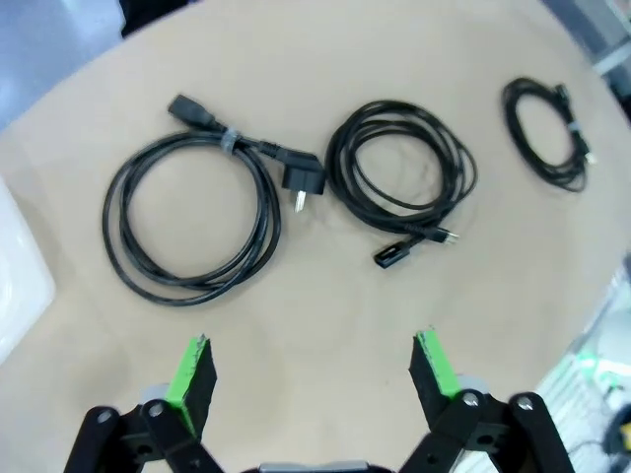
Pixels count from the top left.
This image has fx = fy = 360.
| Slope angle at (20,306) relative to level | 14° |
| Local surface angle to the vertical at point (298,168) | 79° |
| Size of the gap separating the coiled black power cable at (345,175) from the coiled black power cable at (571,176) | 68 millimeters |
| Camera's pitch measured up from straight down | 13° |
